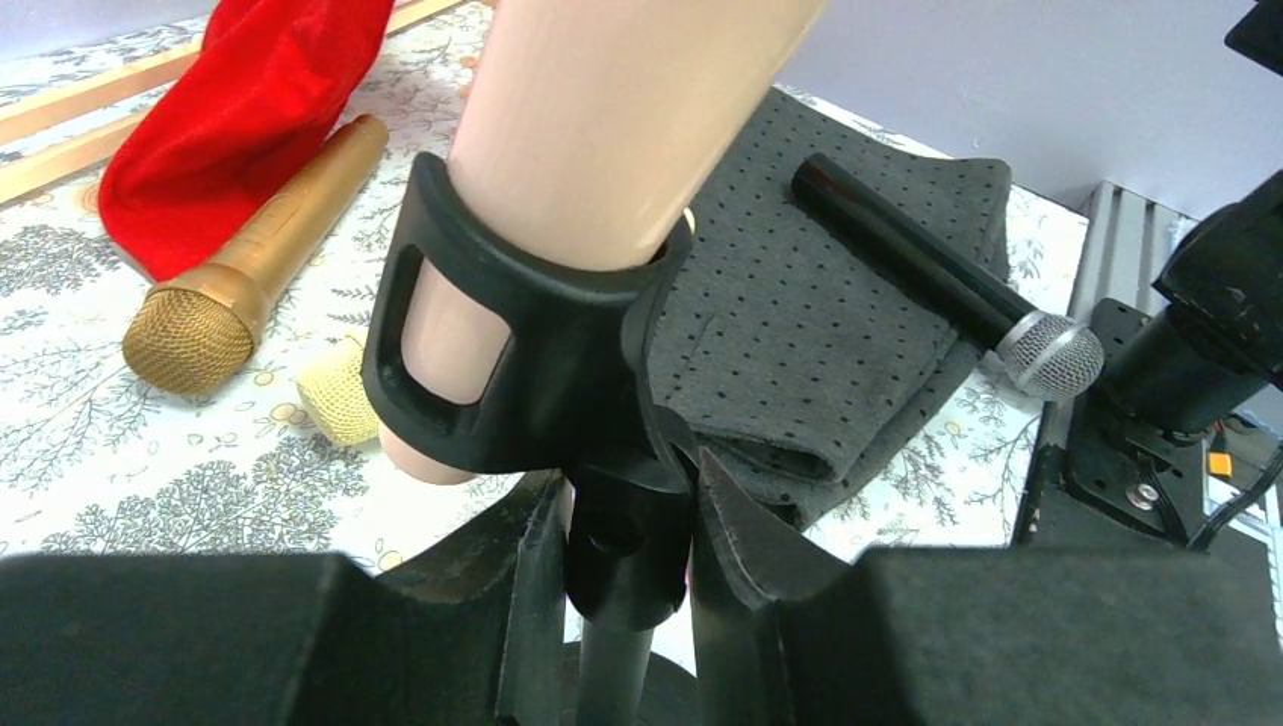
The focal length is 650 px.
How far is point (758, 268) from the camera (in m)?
0.419
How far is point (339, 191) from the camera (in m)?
0.384
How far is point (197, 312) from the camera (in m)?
0.279
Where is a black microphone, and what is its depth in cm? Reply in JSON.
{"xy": [1044, 344], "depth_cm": 36.9}
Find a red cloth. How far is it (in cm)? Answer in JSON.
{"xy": [238, 124], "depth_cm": 35.1}
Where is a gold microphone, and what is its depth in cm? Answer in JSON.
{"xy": [194, 336], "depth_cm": 27.5}
